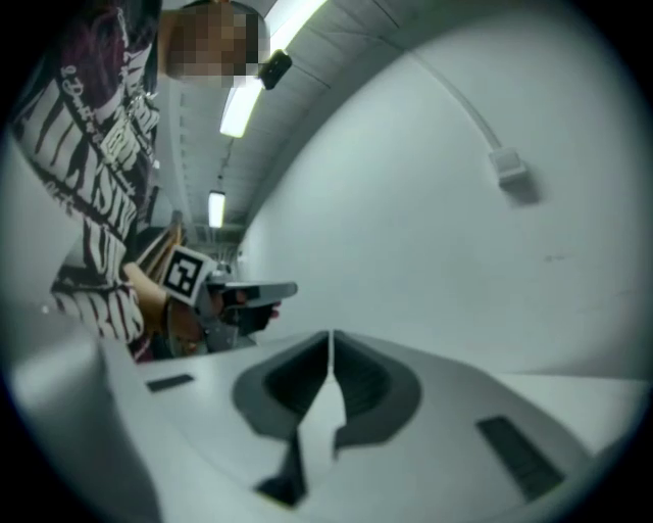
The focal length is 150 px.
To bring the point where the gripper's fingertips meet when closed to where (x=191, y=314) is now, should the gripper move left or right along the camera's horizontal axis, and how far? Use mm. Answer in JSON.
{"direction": "left", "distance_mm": 176}

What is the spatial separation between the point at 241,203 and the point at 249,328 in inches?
113.65

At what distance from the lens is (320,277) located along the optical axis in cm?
89.0

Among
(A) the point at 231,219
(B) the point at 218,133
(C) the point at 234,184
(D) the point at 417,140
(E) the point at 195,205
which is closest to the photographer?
(D) the point at 417,140

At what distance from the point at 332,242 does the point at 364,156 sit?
457mm

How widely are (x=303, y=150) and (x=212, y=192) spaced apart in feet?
4.272

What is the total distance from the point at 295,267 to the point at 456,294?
0.990 metres

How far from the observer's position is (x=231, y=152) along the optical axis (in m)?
1.347

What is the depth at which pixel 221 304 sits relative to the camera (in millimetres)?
185

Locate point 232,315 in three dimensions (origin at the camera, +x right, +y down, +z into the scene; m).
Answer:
(-0.148, 0.086, 0.202)

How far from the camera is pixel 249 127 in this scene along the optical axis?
110.6cm

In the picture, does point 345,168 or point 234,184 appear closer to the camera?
point 345,168

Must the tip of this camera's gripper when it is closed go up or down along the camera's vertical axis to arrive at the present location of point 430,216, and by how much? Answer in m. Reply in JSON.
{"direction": "up", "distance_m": 0.190}

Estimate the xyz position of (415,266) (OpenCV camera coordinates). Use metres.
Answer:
(0.289, 0.027, 0.477)

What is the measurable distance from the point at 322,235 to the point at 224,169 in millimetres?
1779

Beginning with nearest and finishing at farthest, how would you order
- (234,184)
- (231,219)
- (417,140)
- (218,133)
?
1. (417,140)
2. (218,133)
3. (234,184)
4. (231,219)

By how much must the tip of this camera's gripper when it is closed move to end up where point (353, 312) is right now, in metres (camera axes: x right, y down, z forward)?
(0.117, 0.200, 0.585)

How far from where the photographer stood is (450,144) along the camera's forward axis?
1.160 ft

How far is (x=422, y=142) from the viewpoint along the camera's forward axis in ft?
1.396

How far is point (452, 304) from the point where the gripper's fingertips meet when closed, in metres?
0.473

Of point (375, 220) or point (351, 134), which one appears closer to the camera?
point (375, 220)

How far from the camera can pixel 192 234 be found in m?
2.874

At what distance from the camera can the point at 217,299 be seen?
0.180 metres

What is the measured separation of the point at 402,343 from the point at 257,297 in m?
0.545

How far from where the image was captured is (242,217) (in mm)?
2893

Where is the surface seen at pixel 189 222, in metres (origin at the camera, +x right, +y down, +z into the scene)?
(-2.774, -0.711, 2.352)

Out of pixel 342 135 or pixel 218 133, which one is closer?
pixel 342 135
